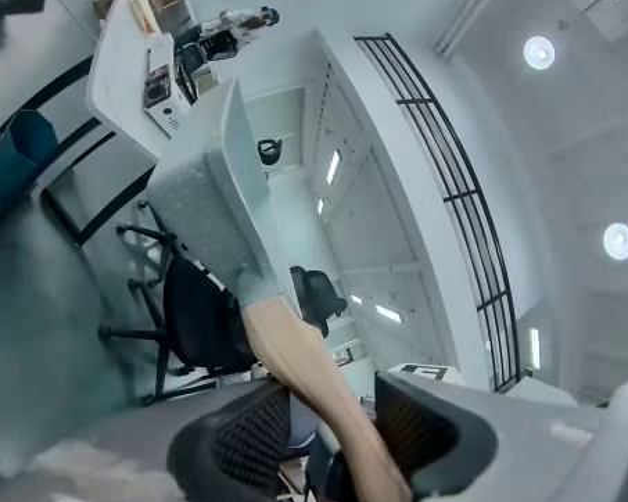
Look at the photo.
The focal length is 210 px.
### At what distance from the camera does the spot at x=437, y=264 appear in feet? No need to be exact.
approximately 7 feet

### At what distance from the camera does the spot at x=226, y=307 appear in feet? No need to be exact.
approximately 4 feet

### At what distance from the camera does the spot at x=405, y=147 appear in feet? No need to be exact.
approximately 7 feet

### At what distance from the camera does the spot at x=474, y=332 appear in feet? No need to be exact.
approximately 7 feet

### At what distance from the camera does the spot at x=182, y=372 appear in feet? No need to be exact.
approximately 4 feet

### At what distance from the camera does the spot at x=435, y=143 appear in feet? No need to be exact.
approximately 8 feet

